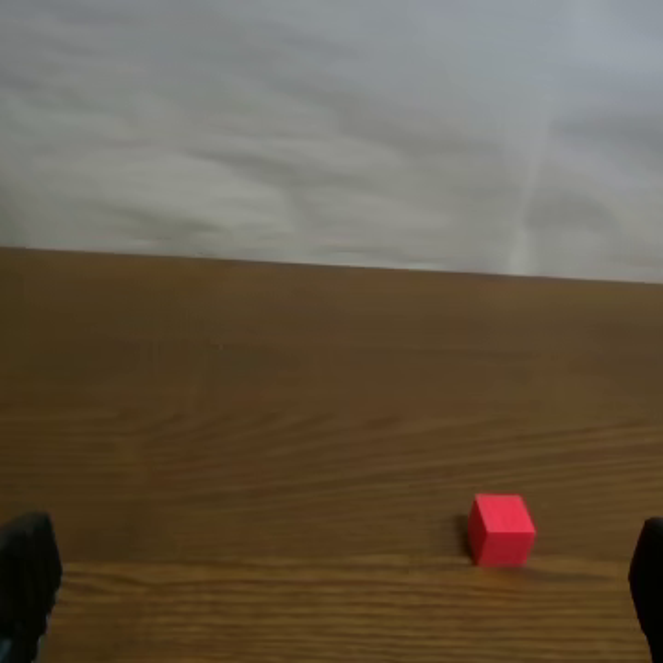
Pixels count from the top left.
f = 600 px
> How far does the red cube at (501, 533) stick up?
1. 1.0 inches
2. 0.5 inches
1.
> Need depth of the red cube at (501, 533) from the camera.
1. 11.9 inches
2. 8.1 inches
1.
